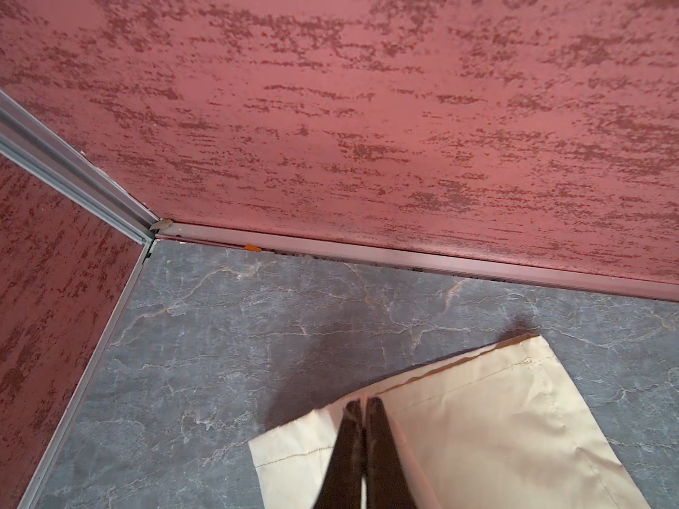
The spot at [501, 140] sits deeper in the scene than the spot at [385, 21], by 1.9 inches.
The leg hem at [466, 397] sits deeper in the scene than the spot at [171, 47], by 4.0 inches.
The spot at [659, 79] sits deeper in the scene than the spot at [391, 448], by 3.0 inches.
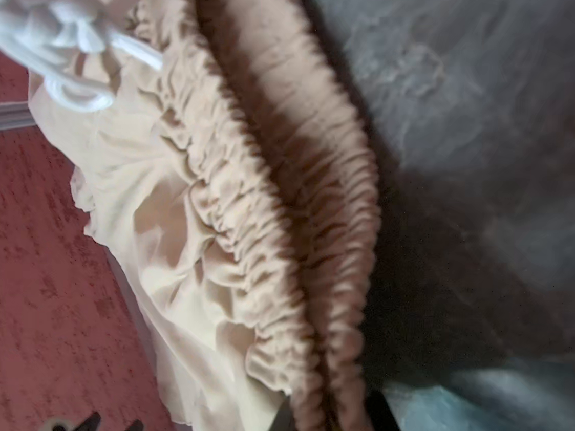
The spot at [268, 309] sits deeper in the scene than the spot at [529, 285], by 1.2 inches.
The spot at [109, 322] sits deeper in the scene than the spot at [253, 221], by 27.0 inches.
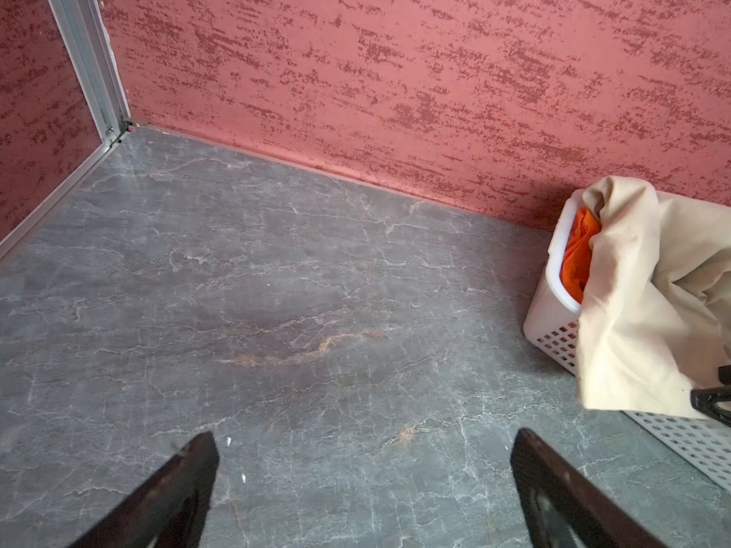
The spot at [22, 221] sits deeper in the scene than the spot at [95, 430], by 5.1 inches.
